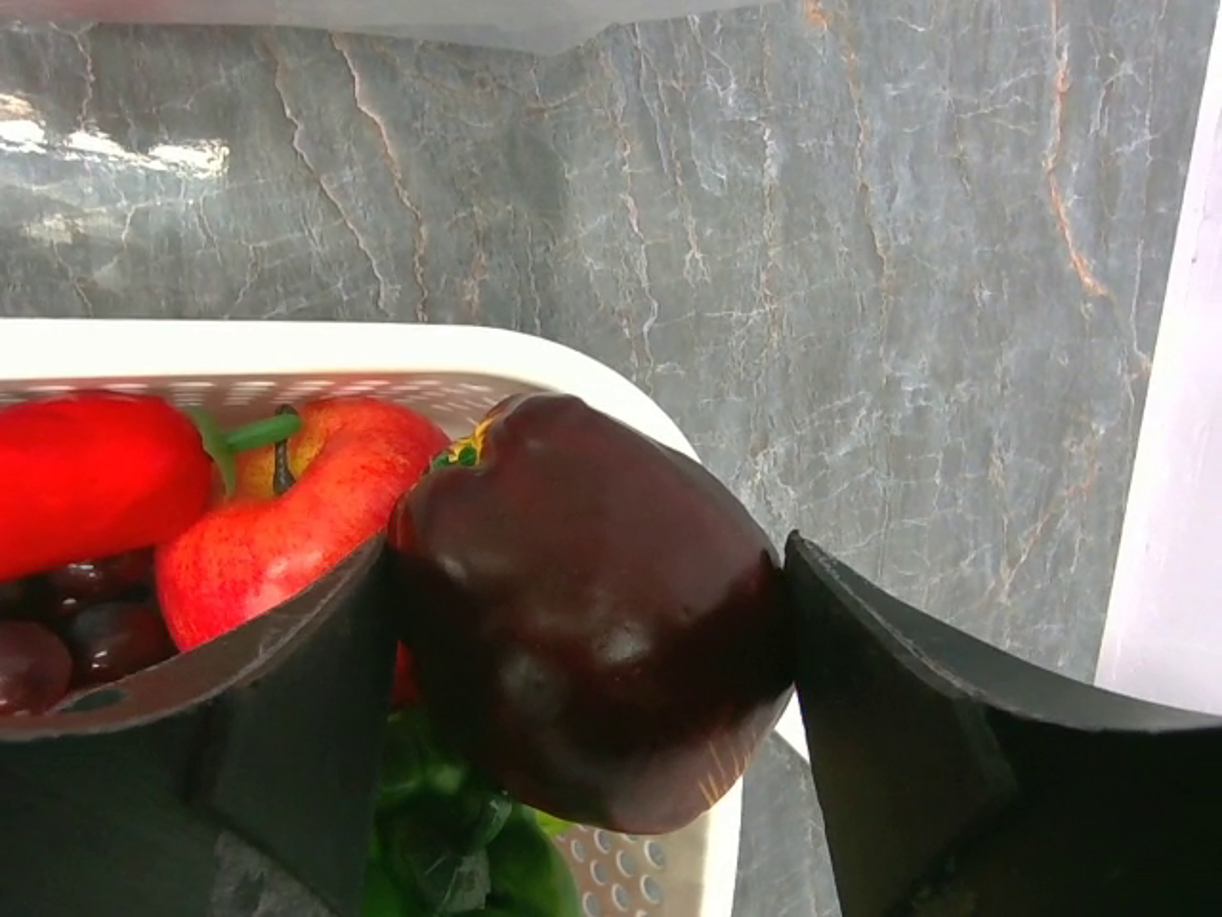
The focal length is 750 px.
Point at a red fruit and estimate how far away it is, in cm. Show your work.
Pixel: (363, 449)
Opposite edges: (160, 607), (416, 413)
Size in pixels = sqrt((416 - 160)^2 + (607 - 413)^2) = 321 px
True size ≈ 6.8 cm
Depth = focal length * true size / size in pixels = 750 * 6.8 / 321 = 15.9 cm
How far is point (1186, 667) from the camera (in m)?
0.410
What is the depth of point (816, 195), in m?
0.292
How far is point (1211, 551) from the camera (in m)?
0.401
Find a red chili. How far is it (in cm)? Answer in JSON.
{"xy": [104, 469], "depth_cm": 13.6}
